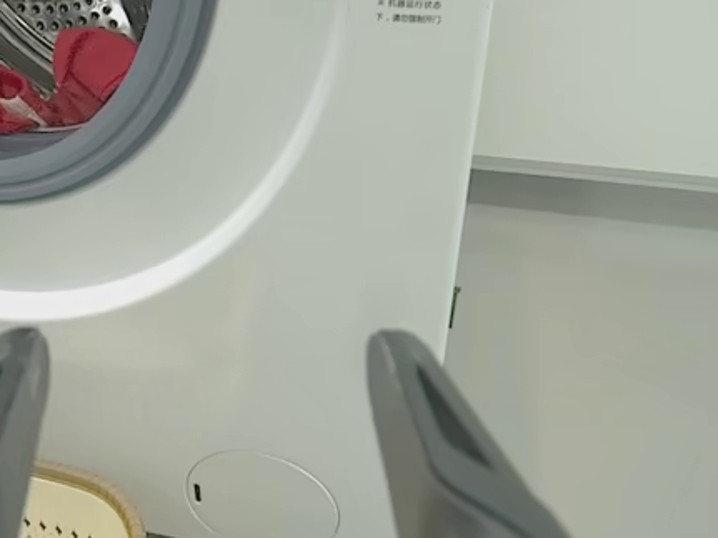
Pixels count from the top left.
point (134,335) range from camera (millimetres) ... 468
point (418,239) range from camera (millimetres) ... 422
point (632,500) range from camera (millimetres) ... 687
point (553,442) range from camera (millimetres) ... 740
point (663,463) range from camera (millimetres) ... 727
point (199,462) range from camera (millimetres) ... 519
